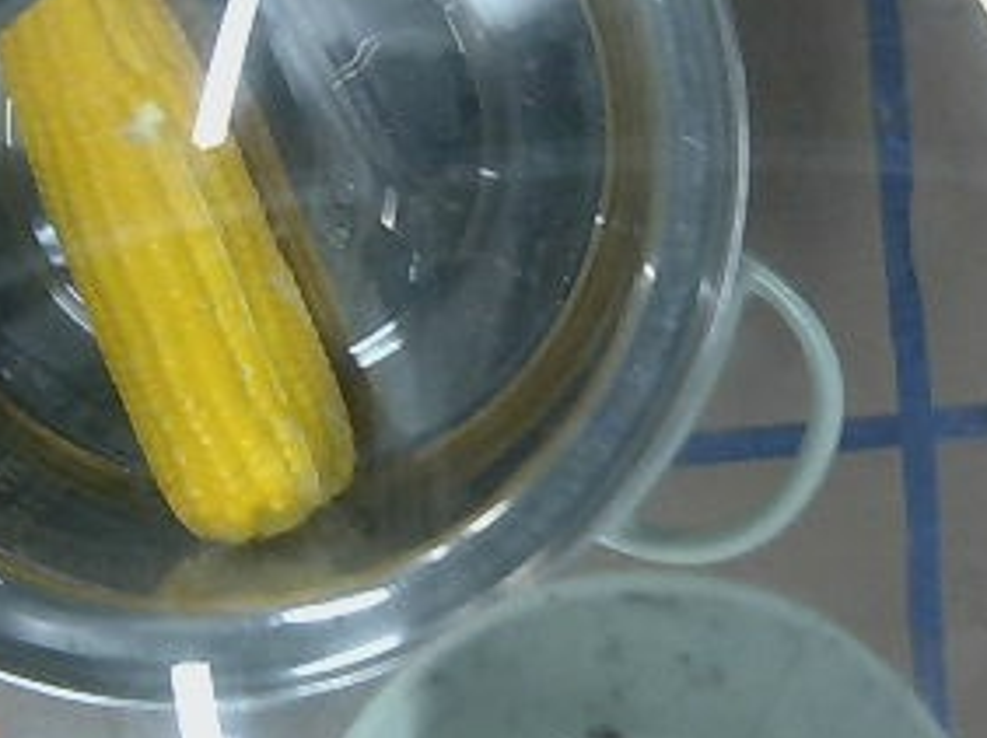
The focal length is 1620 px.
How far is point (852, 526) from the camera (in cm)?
48.5
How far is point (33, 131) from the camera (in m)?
0.379
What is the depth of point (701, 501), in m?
0.484
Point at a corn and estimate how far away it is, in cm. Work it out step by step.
Position in the image: (215, 351)
Opposite edges: (81, 289), (265, 211)
Apparent size = √((265 − 81)² + (289 − 211)²) = 200 px
Actual size ≈ 4.7 cm
Distance from the camera = focal length × actual size ÷ apparent size = 1620 × 4.7 ÷ 200 = 38.1 cm
